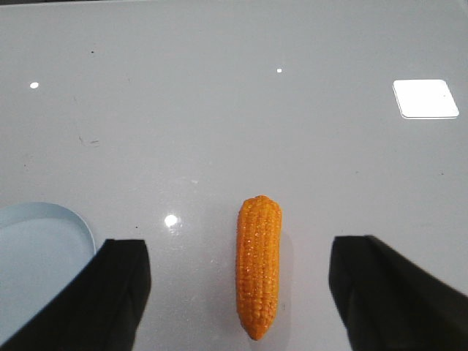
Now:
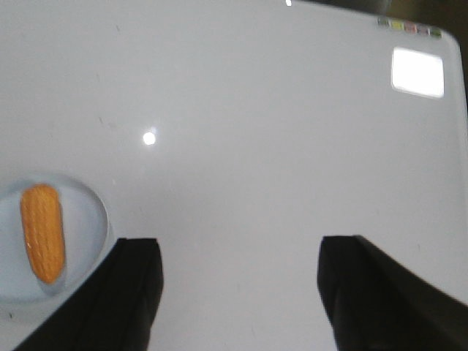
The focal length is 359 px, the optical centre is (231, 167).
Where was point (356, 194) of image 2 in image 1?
[405, 156]
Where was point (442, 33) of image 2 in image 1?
out of view
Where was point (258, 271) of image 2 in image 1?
[304, 270]
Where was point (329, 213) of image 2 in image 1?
[378, 184]
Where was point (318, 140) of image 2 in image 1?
[338, 110]
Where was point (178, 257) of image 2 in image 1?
[193, 272]
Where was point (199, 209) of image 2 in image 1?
[211, 210]
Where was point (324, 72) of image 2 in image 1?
[325, 48]
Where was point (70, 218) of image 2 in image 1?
[50, 251]
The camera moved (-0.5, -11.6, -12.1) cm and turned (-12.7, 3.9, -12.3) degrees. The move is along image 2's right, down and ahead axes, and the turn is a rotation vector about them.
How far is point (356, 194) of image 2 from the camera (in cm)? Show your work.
In image 1: (405, 156)
Lens distortion: small
Without the rotation = (405, 156) rotated by (12.7, -3.9, 12.3) degrees = (386, 112)
Shift in y = 112 - 194 = -82 px
Pixels from centre = 112 - 167 = -55 px
Depth = (focal length * move down - pixels from centre * move ahead) / shift = (359 * (-11.6) - (-55) * (-12.1)) / (-82) = (-4164.4 - 665.5) / (-82) = -4829.9 / (-82) = 58.9 cm
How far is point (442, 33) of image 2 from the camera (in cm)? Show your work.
In image 1: out of view, so can't triangulate
Estimated depth ≈ 76.9 cm
